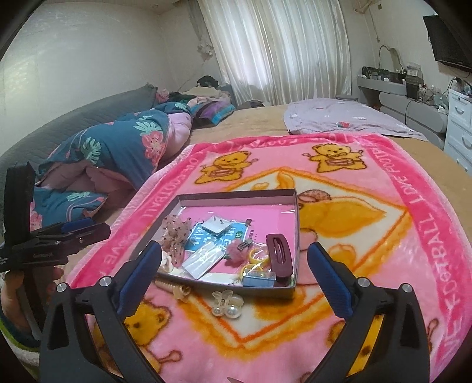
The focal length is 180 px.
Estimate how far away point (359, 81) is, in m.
1.864
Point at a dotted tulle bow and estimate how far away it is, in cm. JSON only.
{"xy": [174, 233], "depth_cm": 35.4}
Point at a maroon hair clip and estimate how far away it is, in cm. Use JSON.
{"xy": [279, 255], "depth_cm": 26.1}
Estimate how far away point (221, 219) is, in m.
0.381
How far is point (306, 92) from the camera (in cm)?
222.8
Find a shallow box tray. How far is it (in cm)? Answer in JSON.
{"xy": [233, 195], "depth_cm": 42.4}
